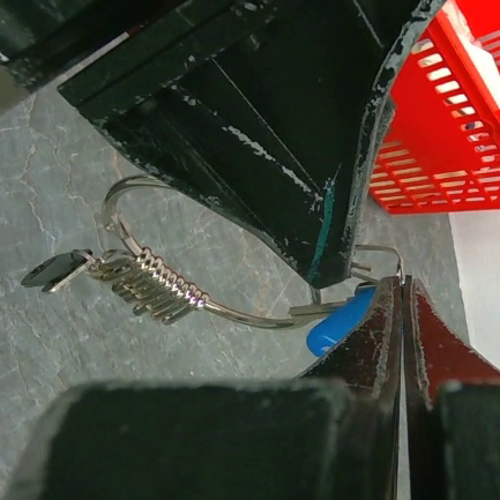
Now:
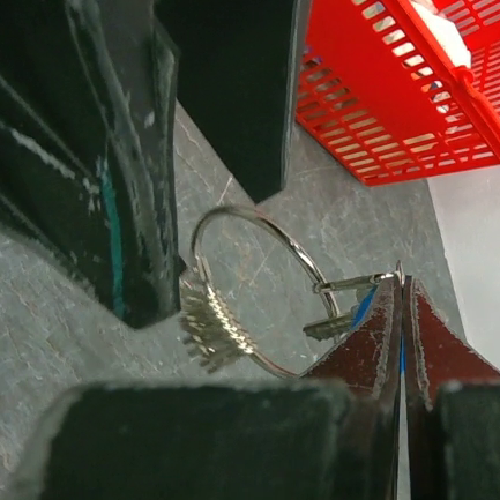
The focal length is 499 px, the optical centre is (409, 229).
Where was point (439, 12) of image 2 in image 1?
[475, 40]
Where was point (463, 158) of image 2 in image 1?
[493, 197]
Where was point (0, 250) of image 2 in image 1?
[16, 277]
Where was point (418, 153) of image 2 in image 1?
[448, 187]
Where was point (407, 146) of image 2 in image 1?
[437, 180]
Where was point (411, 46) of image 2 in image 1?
[455, 83]
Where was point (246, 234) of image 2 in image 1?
[266, 263]
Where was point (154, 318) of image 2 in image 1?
moved
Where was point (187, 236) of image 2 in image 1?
[208, 264]
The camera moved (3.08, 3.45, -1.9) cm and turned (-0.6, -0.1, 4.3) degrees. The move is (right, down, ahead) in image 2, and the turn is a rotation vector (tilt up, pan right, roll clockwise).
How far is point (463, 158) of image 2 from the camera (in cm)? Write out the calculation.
Match in image 1: (493, 197)
Lens distortion: small
Corrected for the turn = (493, 197) rotated by (0.6, 0.1, -4.3) degrees = (491, 185)
Disparity in x = 491 - 463 = 28 px
Pixels from centre = 491 - 409 = 82 px
Depth = (focal length * move right - pixels from centre * move ahead) / disparity = (499 * 3.08 - 82 * (-1.9)) / 28 = (1536.92 - (-155.8)) / 28 = 1692.72 / 28 = 60.5 cm
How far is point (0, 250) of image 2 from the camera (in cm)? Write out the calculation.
Match in image 1: (16, 277)
Lens distortion: too large to triangulate
Estimated depth: about 35.3 cm
